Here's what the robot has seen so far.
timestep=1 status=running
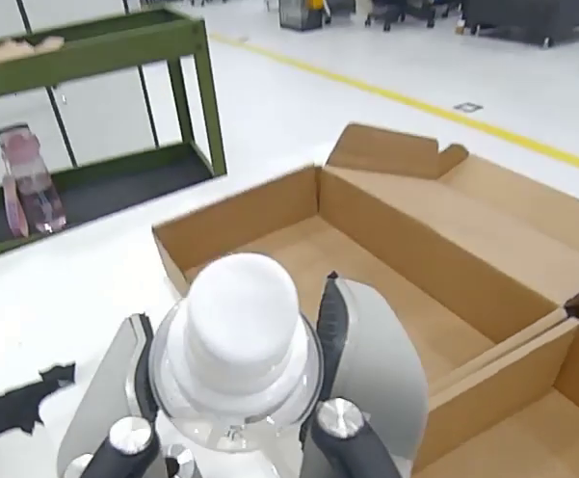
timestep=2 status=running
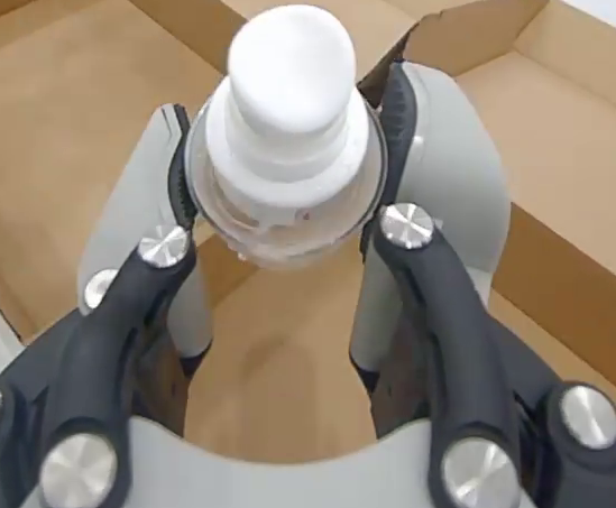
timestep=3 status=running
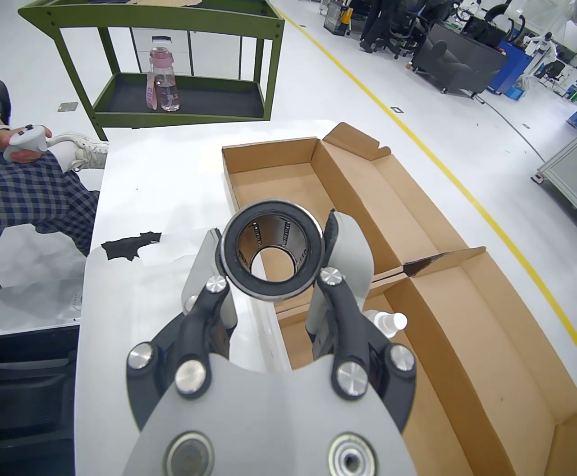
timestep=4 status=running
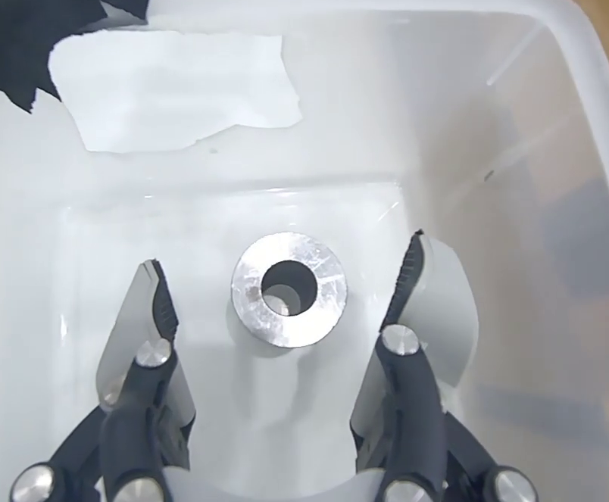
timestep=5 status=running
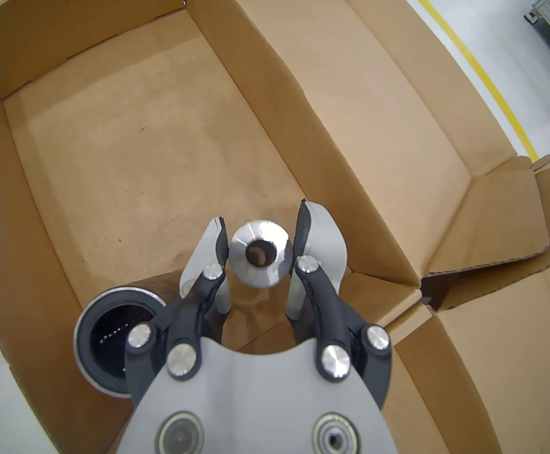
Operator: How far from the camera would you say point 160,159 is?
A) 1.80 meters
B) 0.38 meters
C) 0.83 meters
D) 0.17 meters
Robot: D) 0.17 meters
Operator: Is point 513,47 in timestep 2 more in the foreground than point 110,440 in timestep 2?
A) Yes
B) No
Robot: B) No
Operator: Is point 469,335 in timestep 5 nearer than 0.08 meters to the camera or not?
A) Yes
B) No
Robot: B) No
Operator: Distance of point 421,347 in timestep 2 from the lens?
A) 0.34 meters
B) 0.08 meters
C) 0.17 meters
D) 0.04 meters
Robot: B) 0.08 meters
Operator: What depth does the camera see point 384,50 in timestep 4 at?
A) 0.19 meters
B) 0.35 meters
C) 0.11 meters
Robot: C) 0.11 meters
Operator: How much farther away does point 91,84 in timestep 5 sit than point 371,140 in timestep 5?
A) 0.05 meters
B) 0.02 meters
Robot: A) 0.05 meters
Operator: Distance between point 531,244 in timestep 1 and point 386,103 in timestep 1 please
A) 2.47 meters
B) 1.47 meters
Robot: A) 2.47 meters
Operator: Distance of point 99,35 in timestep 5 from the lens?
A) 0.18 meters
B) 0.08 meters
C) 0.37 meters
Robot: A) 0.18 meters
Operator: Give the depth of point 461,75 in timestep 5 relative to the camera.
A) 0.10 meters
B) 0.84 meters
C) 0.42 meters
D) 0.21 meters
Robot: D) 0.21 meters
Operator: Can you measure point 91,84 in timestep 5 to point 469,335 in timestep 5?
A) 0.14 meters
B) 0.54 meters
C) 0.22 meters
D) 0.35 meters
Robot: D) 0.35 meters
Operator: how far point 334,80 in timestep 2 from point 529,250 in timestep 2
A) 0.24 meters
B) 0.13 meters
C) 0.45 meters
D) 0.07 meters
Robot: A) 0.24 meters
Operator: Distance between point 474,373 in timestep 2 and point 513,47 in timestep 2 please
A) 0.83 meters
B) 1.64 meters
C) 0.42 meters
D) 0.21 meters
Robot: C) 0.42 meters
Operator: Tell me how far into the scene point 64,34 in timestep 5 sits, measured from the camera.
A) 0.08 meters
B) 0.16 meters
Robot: B) 0.16 meters
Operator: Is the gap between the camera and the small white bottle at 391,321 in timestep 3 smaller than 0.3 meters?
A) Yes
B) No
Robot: A) Yes
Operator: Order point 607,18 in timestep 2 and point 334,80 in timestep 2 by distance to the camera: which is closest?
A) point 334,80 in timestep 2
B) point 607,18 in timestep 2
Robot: A) point 334,80 in timestep 2
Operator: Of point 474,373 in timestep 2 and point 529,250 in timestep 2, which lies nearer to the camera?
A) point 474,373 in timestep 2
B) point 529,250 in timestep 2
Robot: A) point 474,373 in timestep 2
